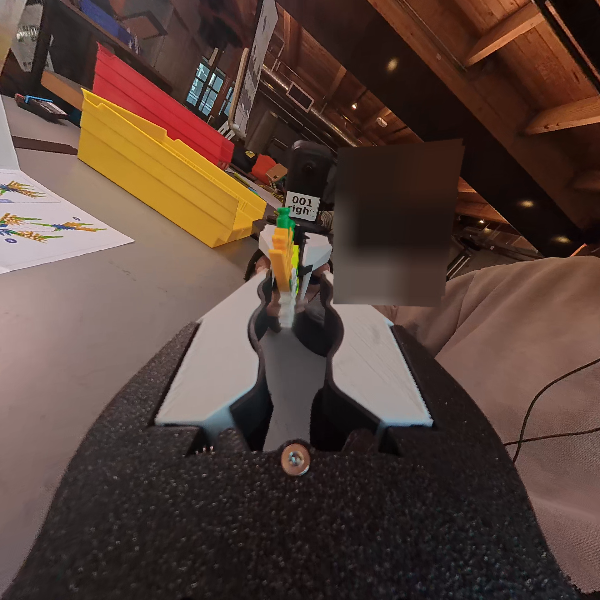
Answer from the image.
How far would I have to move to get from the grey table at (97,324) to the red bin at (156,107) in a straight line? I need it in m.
0.61
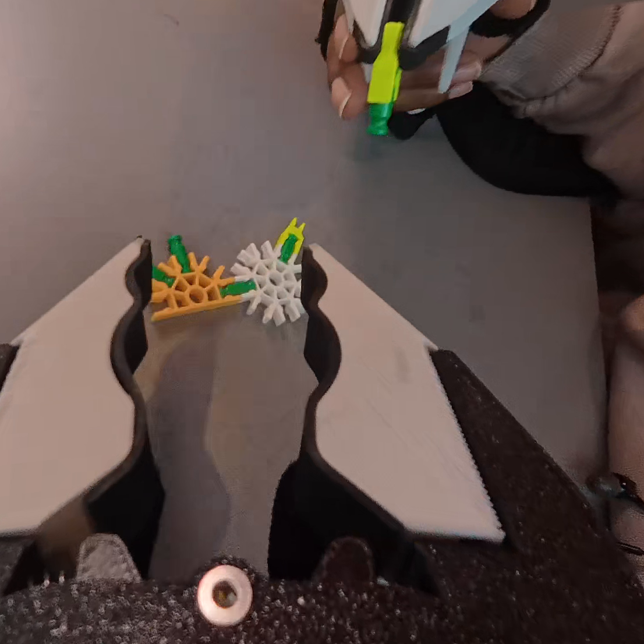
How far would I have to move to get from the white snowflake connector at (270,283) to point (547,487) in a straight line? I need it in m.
0.14
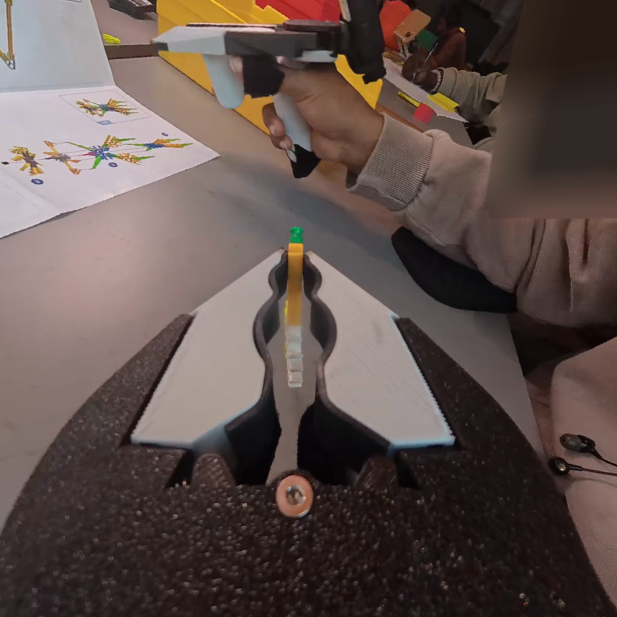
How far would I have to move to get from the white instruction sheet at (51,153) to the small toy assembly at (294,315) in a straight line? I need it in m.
0.25
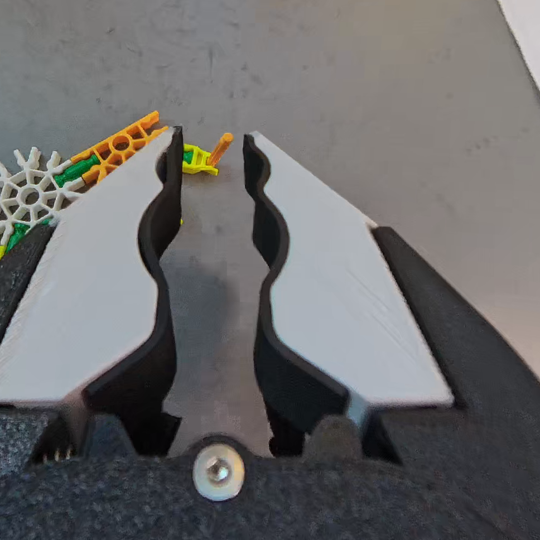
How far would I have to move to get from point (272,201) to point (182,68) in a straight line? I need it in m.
0.11
